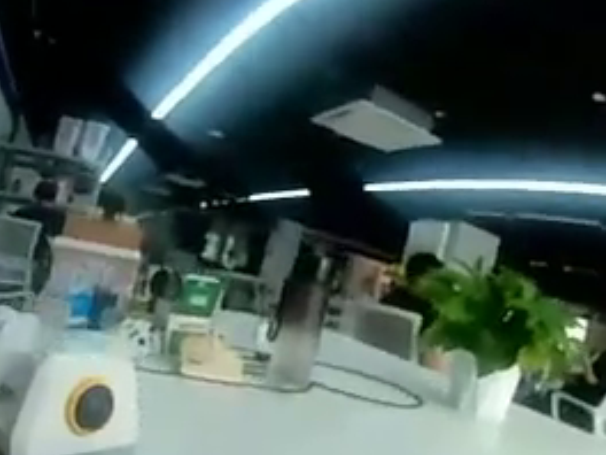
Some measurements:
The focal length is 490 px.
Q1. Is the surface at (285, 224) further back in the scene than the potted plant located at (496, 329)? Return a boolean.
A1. true

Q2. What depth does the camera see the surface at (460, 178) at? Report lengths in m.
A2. 4.887 m.

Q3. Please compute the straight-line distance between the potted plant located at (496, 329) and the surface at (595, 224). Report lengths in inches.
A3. I get 191.9 in.

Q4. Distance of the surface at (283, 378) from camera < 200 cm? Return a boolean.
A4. true

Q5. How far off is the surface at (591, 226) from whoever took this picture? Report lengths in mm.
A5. I'd estimate 4953 mm.

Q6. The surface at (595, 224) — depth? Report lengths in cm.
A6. Depth: 479.7 cm.

